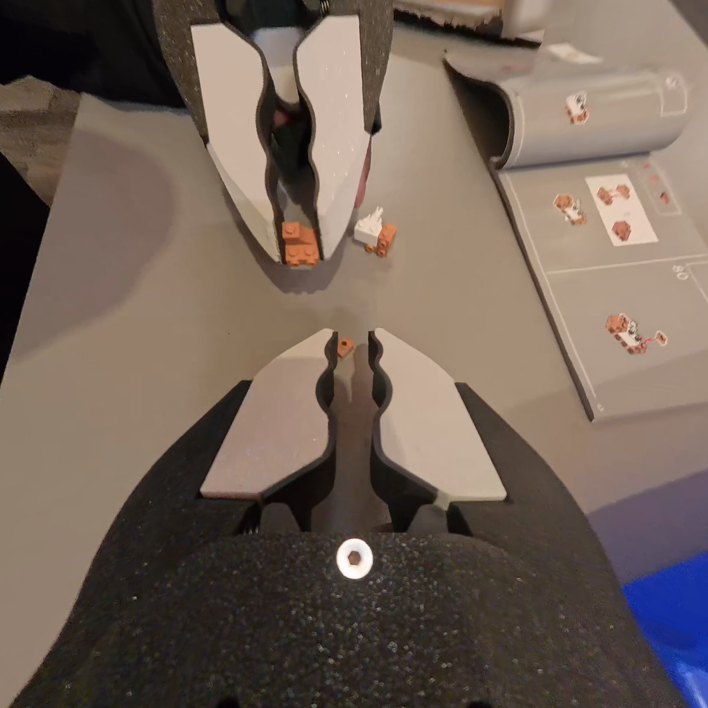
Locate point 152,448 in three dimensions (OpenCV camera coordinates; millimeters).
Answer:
(-106, 50, 156)

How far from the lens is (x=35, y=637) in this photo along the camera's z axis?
12.9 centimetres

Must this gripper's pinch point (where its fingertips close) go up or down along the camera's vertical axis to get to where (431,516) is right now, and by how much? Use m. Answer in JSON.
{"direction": "down", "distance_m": 0.042}

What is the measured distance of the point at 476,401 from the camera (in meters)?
0.089

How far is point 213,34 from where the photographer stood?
11.9 centimetres

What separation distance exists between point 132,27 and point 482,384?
330 mm

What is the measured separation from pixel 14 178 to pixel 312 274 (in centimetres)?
24.5

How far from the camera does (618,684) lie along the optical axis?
0.038 metres

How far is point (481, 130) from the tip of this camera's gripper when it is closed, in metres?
0.223

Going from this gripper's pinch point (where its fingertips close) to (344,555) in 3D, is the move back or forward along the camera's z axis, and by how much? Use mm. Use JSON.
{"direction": "back", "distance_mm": 93}

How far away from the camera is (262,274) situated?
193 mm

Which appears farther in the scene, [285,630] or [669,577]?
[669,577]

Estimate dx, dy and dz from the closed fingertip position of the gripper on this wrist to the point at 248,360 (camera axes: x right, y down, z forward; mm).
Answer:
(-61, 13, 30)

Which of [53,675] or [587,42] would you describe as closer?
[53,675]

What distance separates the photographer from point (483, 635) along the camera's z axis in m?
0.042

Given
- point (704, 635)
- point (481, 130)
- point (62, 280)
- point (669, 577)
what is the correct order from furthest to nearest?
point (481, 130)
point (62, 280)
point (669, 577)
point (704, 635)

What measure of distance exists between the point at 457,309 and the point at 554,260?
78 mm

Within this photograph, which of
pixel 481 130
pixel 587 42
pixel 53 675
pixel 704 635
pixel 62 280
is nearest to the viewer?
pixel 53 675

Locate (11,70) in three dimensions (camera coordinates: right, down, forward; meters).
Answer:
(-0.278, -0.230, 0.241)

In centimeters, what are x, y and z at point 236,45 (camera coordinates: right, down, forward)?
(-4.8, -12.5, 12.0)

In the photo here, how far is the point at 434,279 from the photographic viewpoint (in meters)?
0.195

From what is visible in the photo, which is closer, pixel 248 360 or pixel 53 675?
pixel 53 675

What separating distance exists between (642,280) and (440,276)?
0.433 ft

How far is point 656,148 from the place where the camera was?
219mm

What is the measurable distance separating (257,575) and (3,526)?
0.186m

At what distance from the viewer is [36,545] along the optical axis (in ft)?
0.460

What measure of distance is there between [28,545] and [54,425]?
5.6 cm
